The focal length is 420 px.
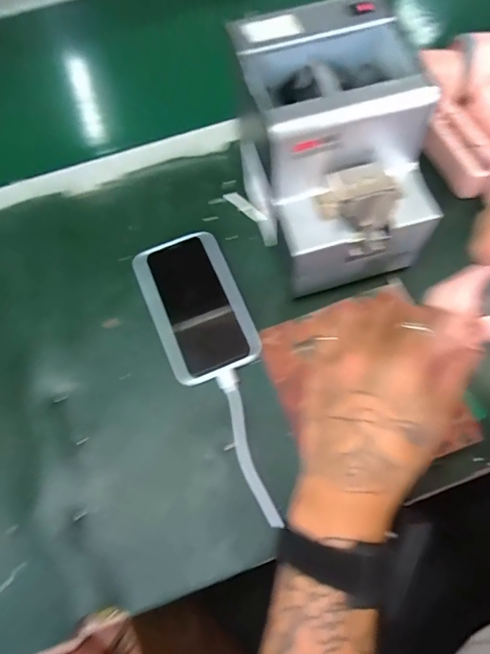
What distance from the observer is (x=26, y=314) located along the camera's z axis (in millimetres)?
390

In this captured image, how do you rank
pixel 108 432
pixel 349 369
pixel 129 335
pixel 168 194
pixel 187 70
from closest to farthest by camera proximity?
pixel 349 369 → pixel 108 432 → pixel 129 335 → pixel 168 194 → pixel 187 70

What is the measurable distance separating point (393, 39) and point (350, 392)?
0.28m

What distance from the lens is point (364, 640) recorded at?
0.22m

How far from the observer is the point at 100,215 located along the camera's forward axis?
43.4 centimetres

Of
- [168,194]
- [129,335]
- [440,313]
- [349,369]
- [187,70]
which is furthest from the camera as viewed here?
[187,70]

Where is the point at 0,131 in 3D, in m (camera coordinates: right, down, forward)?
(-0.328, -0.262, 0.603)

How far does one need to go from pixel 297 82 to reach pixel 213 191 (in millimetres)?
136

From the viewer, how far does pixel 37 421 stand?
1.193 feet

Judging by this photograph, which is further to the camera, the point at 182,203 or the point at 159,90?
the point at 159,90

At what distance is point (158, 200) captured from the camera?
447 mm

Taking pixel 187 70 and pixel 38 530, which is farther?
pixel 187 70

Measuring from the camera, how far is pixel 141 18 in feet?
2.16

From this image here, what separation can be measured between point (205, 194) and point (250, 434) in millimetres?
254

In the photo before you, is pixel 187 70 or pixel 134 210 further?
pixel 187 70

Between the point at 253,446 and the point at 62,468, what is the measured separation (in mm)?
160

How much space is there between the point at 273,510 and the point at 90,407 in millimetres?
182

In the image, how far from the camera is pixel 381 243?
34.2 centimetres

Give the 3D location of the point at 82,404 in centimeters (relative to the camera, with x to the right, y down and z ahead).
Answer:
(-14.2, 6.9, 37.3)

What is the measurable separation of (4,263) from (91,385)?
13.7 cm

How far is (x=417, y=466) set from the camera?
0.790 feet

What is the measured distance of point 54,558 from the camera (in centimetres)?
32.3

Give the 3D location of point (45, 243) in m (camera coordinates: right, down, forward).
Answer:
(-0.186, -0.077, 0.410)
